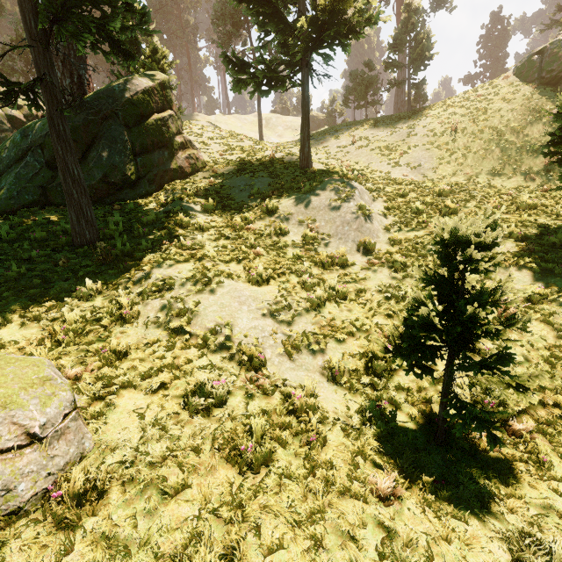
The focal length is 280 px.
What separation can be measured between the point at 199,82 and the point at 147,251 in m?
85.1

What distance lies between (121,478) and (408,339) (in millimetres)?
3939

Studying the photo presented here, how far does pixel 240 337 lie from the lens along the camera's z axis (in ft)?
19.0

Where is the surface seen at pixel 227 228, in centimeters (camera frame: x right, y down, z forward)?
(-198, -195, 1048)

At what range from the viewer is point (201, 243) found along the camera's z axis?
9070 millimetres

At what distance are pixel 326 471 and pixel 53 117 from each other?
11308 mm

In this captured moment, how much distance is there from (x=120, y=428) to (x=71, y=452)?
1.99 feet

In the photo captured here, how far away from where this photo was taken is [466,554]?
2.95 metres

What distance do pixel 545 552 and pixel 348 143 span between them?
1069 inches

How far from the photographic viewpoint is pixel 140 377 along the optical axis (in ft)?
15.3

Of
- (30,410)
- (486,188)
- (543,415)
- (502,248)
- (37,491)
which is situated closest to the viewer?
(37,491)

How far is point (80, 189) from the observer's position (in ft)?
29.2

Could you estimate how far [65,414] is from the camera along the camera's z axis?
10.9ft

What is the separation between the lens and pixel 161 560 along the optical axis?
2541 millimetres

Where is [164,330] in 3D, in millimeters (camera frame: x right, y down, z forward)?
(-2444, 1042, 5902)

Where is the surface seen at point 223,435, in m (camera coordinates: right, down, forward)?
(-0.77, 2.07, 3.77)

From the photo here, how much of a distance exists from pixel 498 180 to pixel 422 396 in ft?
60.9

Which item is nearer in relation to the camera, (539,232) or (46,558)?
(46,558)

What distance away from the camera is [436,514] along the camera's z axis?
330cm

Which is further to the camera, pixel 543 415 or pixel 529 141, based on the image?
pixel 529 141

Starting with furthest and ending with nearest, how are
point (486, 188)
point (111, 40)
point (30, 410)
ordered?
point (486, 188) → point (111, 40) → point (30, 410)

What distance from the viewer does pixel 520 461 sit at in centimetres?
437
